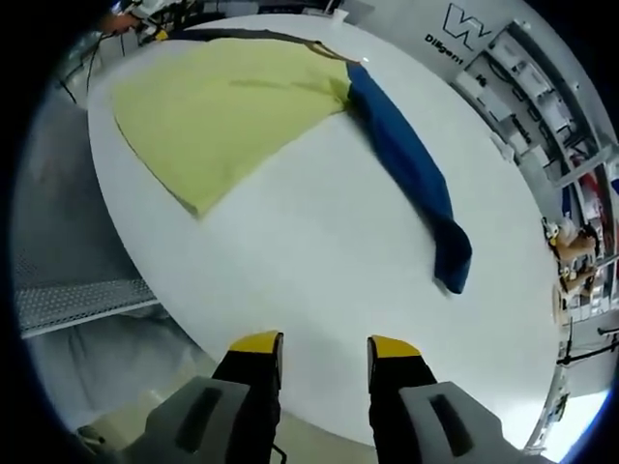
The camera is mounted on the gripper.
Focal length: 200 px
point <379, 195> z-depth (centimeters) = 19.1
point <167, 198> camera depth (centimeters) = 12.7
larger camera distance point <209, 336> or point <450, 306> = point <450, 306>
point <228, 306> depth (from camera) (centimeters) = 12.2
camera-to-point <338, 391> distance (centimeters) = 12.3
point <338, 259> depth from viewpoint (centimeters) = 15.7
